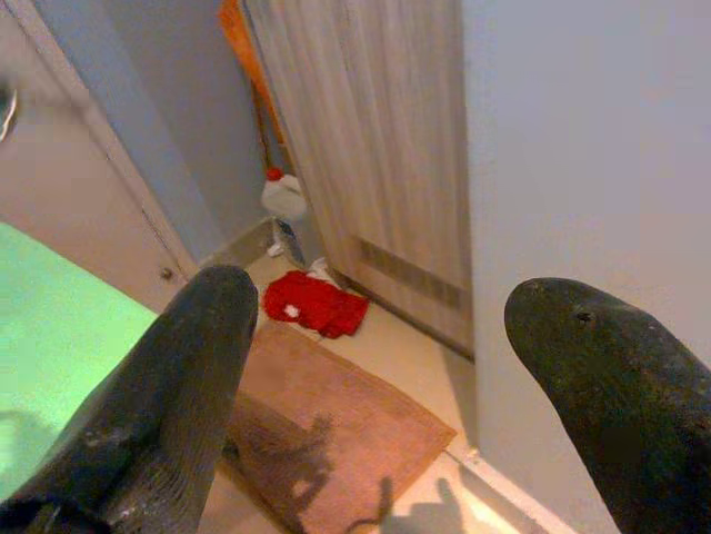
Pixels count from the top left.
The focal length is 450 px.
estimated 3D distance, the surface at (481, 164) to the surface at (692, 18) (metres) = 0.16
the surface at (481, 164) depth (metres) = 0.33
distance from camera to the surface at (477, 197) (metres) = 0.36
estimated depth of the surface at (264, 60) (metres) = 0.73
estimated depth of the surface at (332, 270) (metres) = 1.06
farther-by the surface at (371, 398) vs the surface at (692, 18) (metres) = 0.67
